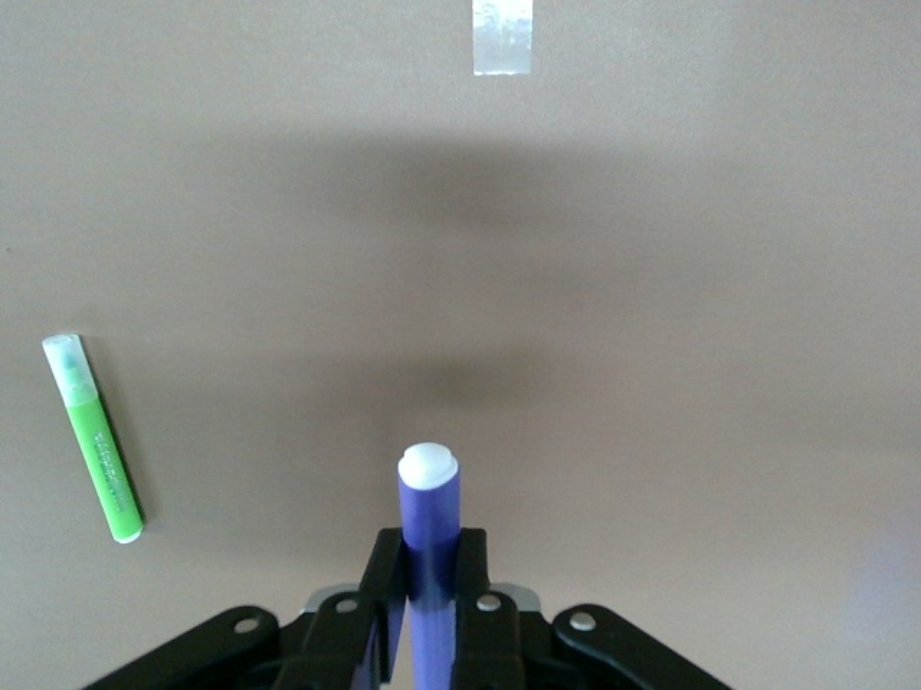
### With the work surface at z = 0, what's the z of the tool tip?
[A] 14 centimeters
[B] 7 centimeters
A

